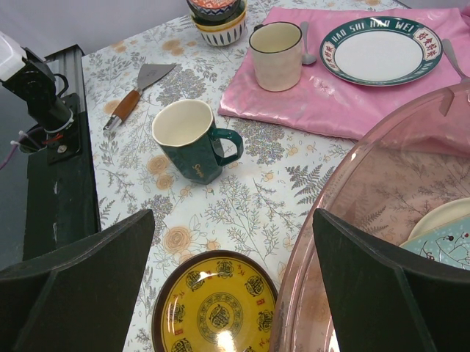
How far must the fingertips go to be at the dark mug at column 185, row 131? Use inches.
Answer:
10.6
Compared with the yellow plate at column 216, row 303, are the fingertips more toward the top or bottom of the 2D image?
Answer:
top
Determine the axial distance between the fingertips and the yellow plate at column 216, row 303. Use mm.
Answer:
25
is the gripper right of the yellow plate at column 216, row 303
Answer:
yep
